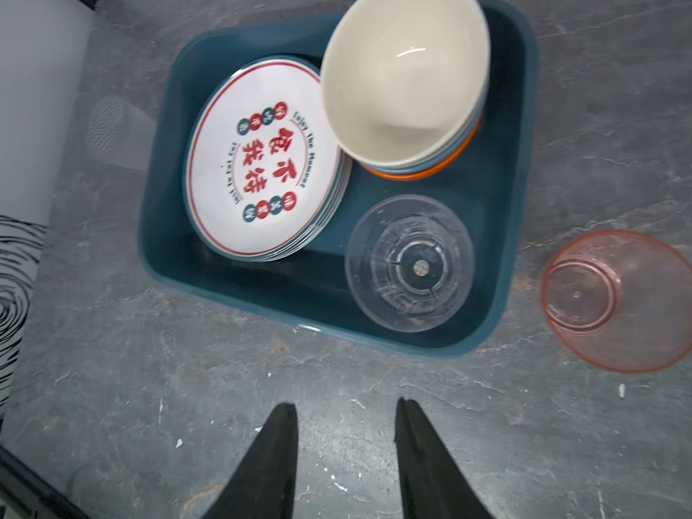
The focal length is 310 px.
* **the pink tumbler horizontal offset from tool tip (inches; use signs: + is right):** 8
* **axial distance tip to the pink tumbler (inches):** 5
* **sensor-to-dark teal plastic bin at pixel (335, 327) distance (inches):** 9
